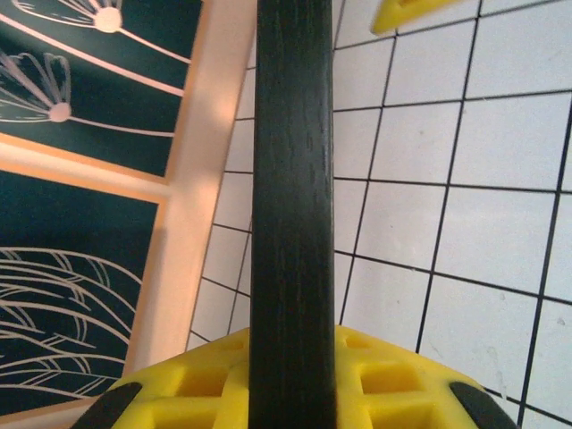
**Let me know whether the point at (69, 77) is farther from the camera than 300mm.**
Yes.

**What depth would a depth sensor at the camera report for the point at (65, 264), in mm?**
484mm.

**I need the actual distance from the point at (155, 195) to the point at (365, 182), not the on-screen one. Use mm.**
331mm.

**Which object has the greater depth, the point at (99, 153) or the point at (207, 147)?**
The point at (207, 147).

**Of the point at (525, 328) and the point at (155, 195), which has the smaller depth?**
The point at (525, 328).

